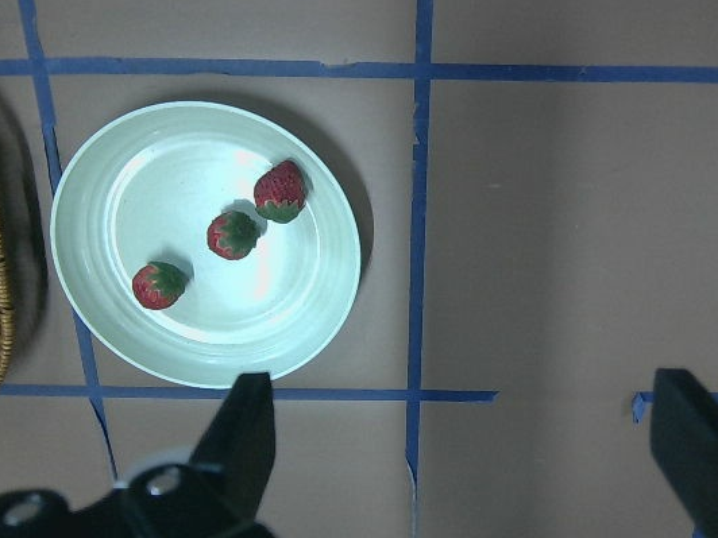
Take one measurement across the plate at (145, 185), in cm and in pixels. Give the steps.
True span ≈ 19.7 cm
Edge pixels: (57, 271), (353, 215)
Apparent span = √((353 - 57)² + (271 - 215)²) = 301 px
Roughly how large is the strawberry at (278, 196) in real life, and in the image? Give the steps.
True span ≈ 3.4 cm
Edge pixels: (257, 211), (303, 180)
Apparent span = √((303 - 257)² + (211 - 180)²) = 55 px
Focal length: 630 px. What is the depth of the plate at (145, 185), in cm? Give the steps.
Distance from the camera = focal length · true span / apparent span = 630 · 19.7 / 301 = 41.2 cm
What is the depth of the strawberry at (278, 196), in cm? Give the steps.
Distance from the camera = focal length · true span / apparent span = 630 · 3.4 / 55 = 38.9 cm
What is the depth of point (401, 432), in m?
0.485
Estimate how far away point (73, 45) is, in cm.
38.6
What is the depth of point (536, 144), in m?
0.409
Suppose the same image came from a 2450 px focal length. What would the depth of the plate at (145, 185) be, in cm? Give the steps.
Distance from the camera = focal length · true span / apparent span = 2450 · 19.7 / 301 = 160.3 cm
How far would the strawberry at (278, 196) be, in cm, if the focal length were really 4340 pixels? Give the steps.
Distance from the camera = focal length · true span / apparent span = 4340 · 3.4 / 55 = 268.3 cm
